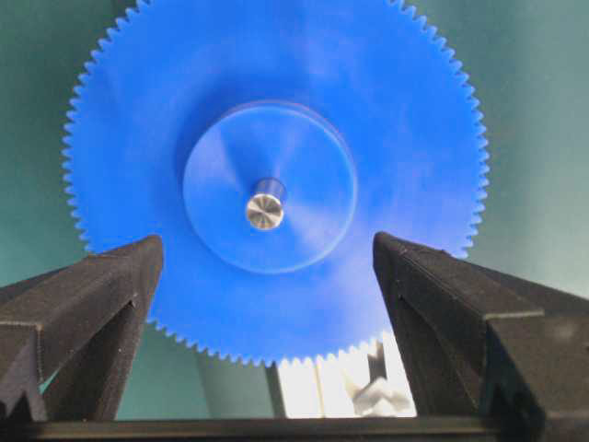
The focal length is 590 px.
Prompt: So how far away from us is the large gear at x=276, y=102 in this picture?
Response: 212 millimetres

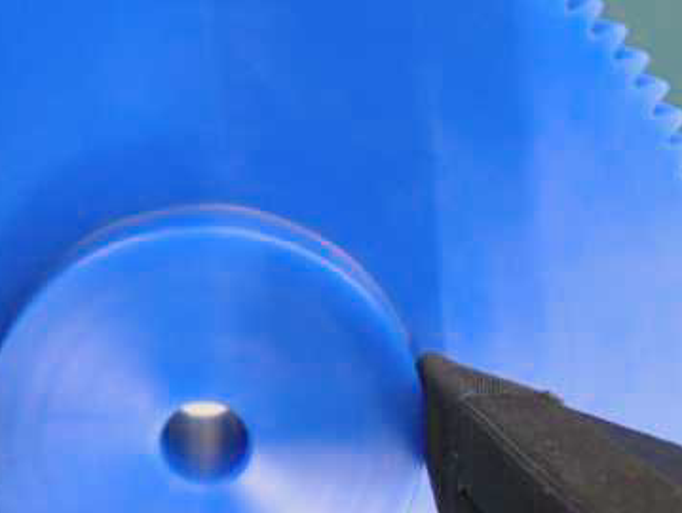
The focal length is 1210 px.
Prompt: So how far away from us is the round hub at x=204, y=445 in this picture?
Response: 168 millimetres

